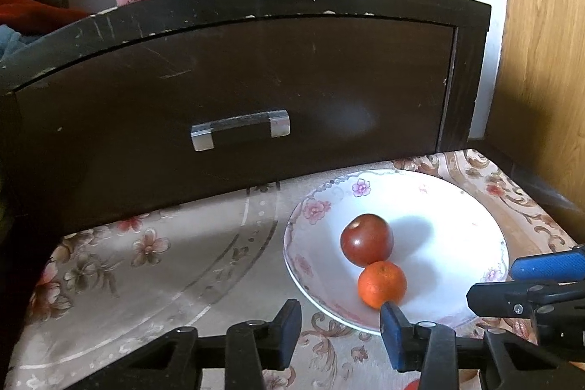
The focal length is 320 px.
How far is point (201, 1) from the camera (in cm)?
19.4
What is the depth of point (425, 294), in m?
0.244
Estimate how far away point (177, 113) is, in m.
0.251
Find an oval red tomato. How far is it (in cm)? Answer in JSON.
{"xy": [365, 238], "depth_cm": 24.3}
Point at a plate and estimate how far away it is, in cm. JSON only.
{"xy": [450, 245], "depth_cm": 28.0}
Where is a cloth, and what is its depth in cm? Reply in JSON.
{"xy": [204, 263], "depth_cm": 27.1}
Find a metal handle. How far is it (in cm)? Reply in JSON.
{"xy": [277, 118], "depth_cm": 27.4}
